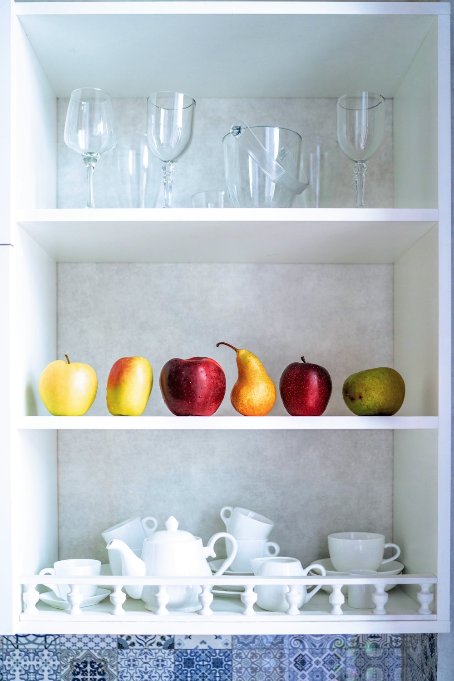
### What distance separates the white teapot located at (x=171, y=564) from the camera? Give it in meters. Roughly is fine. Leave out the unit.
1.3

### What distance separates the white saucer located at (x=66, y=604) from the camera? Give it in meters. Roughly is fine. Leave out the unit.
1.3

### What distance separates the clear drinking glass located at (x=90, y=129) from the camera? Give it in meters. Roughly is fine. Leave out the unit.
1.4

